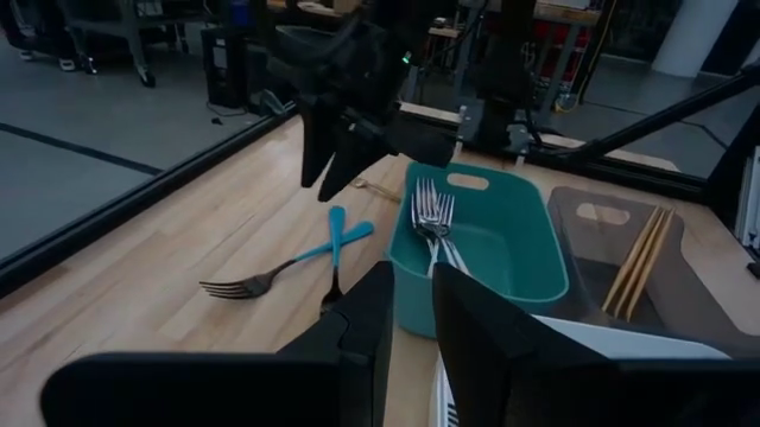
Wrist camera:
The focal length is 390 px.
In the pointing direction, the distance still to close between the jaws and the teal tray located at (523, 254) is 10.7 inches.
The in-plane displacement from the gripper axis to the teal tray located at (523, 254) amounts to 5.4 inches to the right and 4.7 inches down.
